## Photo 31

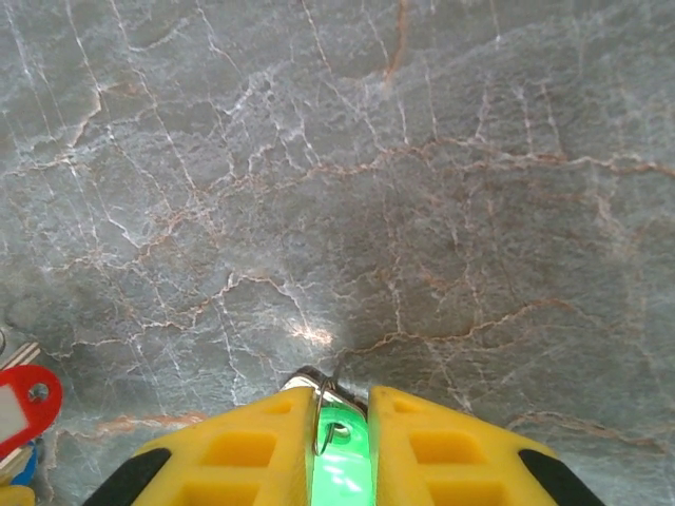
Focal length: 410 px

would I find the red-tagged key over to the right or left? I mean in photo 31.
Left.
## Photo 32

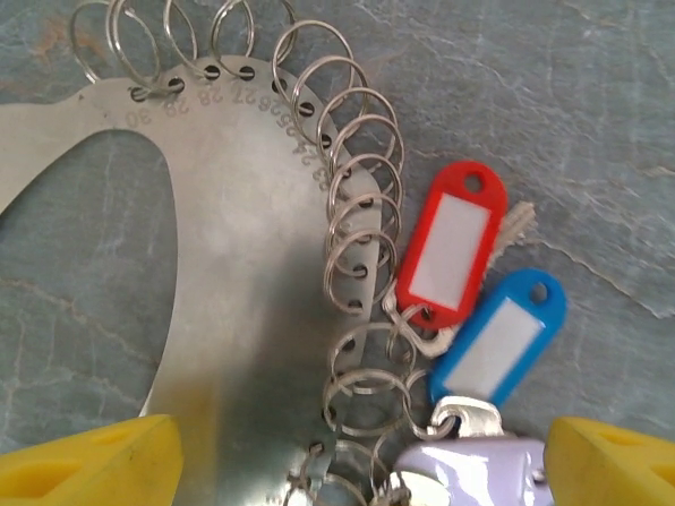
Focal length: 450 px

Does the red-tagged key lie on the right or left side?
Right.
